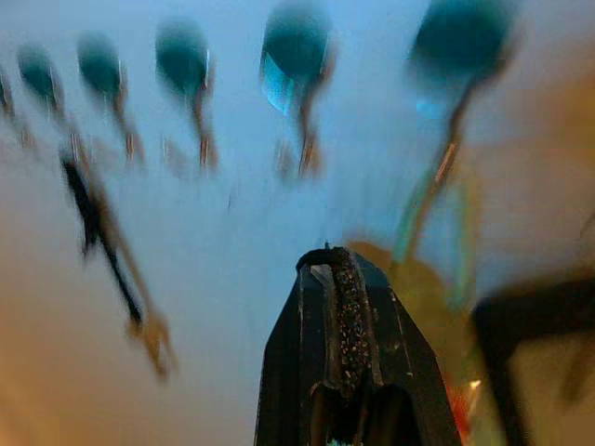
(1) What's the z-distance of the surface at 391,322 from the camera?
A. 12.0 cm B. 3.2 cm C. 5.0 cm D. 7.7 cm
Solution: D
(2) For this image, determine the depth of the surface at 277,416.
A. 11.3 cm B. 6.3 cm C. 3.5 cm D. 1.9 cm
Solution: B
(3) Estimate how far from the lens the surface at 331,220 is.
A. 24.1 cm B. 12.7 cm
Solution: B
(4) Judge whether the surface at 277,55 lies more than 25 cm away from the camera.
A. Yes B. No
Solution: B
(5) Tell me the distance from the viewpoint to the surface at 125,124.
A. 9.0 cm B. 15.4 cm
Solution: B
